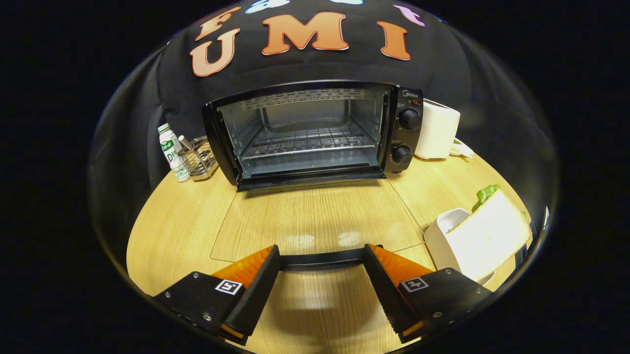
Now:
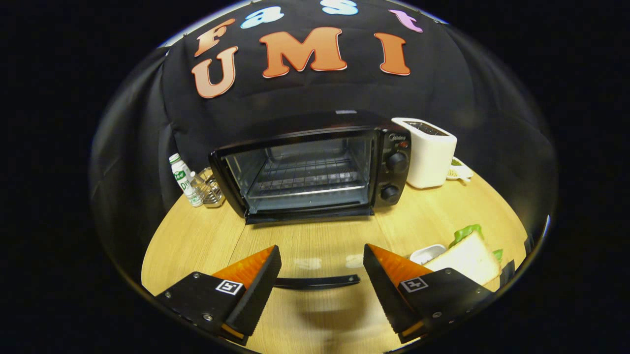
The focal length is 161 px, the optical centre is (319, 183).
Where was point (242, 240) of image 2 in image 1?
[232, 212]
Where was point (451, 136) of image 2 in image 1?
[454, 110]
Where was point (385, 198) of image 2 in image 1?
[396, 160]
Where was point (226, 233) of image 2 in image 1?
[214, 207]
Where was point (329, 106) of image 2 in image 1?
hidden
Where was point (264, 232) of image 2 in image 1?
[259, 201]
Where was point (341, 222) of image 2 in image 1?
[349, 188]
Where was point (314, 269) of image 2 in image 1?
[320, 243]
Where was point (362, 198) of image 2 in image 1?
[371, 160]
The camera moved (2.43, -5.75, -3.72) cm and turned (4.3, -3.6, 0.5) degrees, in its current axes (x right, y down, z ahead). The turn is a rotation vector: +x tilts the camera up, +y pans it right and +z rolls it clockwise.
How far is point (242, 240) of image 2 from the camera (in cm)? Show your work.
Same point in image 1: (232, 212)
Lens distortion: too large to triangulate
Depth ≈ 28.0 cm
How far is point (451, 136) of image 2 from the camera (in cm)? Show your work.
Same point in image 1: (454, 110)
Lens distortion: too large to triangulate
Depth ≈ 27.6 cm
